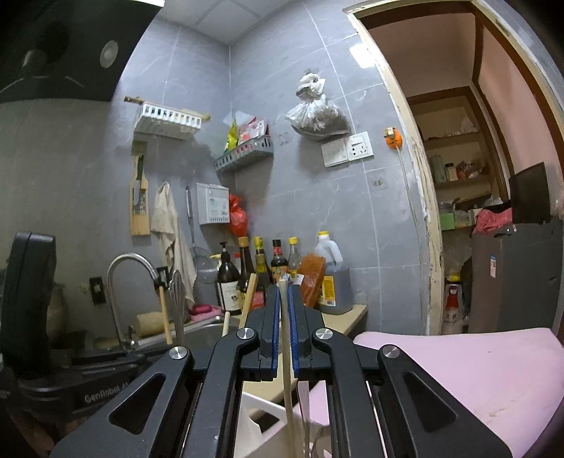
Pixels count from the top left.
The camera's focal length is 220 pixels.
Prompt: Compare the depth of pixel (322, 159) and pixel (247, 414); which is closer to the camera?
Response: Out of pixel (322, 159) and pixel (247, 414), closest to the camera is pixel (247, 414).

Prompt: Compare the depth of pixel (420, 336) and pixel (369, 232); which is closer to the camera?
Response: Out of pixel (420, 336) and pixel (369, 232), closest to the camera is pixel (420, 336).

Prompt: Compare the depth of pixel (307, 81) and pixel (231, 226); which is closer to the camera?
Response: Out of pixel (307, 81) and pixel (231, 226), closest to the camera is pixel (307, 81).

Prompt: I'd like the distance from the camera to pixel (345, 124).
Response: Pixel (345, 124) sits 61.7 cm from the camera.

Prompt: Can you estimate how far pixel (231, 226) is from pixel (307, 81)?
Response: The distance of pixel (307, 81) from pixel (231, 226) is about 63.6 cm.

